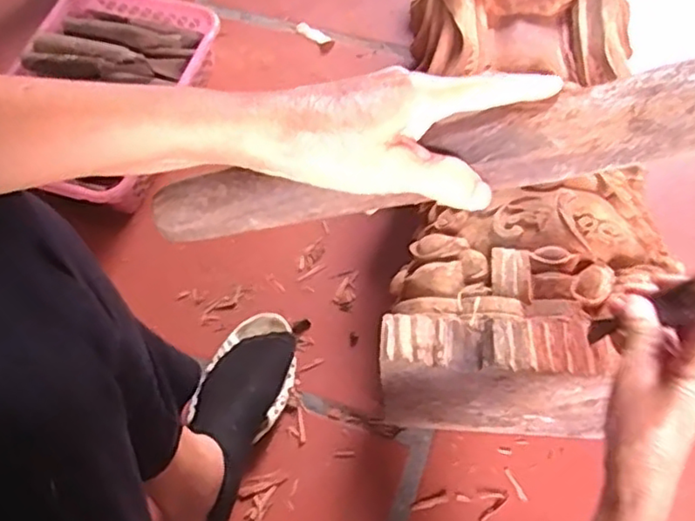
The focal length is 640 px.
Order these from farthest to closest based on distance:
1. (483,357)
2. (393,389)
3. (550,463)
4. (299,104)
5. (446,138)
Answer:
(550,463) → (393,389) → (483,357) → (446,138) → (299,104)

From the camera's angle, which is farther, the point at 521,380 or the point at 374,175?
the point at 521,380

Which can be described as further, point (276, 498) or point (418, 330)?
point (276, 498)

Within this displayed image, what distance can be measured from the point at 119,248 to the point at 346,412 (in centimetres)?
35.5

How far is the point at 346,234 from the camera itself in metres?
0.80

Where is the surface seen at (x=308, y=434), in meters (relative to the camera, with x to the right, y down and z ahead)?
(-0.042, 0.187, 0.692)

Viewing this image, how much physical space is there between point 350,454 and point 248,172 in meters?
0.43

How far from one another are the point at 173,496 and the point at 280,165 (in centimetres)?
38.9

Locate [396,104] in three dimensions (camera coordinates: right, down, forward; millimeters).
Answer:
(24, -76, 311)

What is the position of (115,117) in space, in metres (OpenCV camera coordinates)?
(-0.104, -0.065, 0.293)

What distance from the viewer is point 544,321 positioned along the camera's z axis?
50.7cm

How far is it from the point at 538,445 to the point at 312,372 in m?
0.26

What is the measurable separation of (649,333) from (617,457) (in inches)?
3.15

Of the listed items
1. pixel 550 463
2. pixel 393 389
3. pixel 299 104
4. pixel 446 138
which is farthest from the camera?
pixel 550 463

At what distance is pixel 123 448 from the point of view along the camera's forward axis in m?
0.39

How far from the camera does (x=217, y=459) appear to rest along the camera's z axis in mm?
595

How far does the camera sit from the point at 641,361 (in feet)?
1.25

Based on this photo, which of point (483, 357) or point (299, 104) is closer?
point (299, 104)

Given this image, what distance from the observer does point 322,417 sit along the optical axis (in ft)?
2.31

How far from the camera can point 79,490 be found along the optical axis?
37.4 centimetres

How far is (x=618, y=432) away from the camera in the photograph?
37.5 centimetres

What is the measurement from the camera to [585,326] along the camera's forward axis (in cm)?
49.9

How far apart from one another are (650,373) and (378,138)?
220 millimetres
